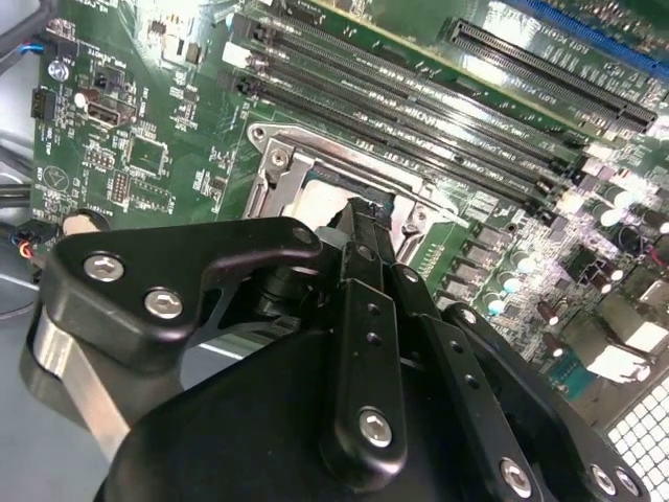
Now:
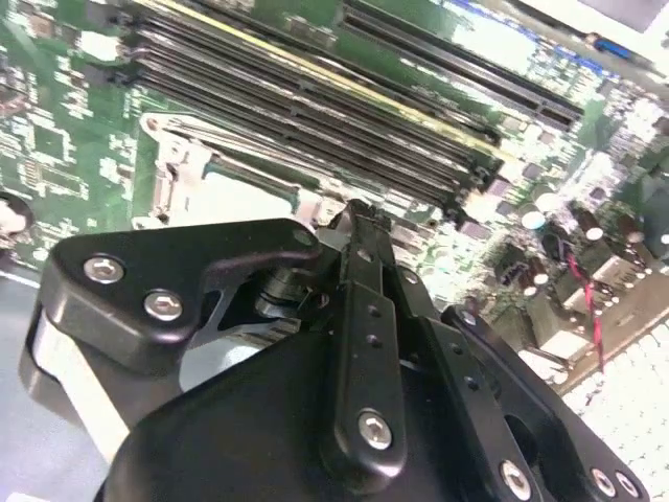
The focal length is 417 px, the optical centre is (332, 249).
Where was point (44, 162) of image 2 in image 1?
[135, 176]
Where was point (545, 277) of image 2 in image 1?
[620, 273]
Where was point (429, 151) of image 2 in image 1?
[514, 156]
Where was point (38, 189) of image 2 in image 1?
[122, 205]
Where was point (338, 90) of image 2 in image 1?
[439, 101]
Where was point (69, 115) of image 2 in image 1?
[174, 128]
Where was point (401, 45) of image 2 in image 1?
[503, 58]
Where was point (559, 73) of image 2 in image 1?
[631, 85]
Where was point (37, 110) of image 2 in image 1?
[142, 123]
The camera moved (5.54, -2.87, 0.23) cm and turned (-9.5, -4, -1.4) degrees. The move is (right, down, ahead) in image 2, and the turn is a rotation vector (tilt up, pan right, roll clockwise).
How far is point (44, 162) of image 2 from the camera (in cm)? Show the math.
Match in image 1: (135, 176)
Lens distortion: small
Without the rotation = (135, 176) rotated by (9.5, 4, 1.4) degrees = (164, 101)
Parallax in x = 164 − 44 = 120 px
Pixels from centre = 164 − 332 = -168 px
Depth = (focal length × move right − pixels from centre × move ahead) / parallax = (417 × 5.54 − (-168) × 0.23) / 120 = (2310.18 − (-38.64)) / 120 = 2348.82 / 120 = 19.6 cm
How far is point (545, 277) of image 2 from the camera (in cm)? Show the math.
Match in image 1: (620, 273)
Lens distortion: small
Without the rotation = (620, 273) rotated by (9.5, 4, 1.4) degrees = (666, 211)
Parallax in x = 666 − 545 = 121 px
Pixels from centre = 666 − 332 = 334 px
Depth = (focal length × move right − pixels from centre × move ahead) / parallax = (417 × 5.54 − 334 × 0.23) / 121 = (2310.18 − 76.82) / 121 = 2233.36 / 121 = 18.5 cm
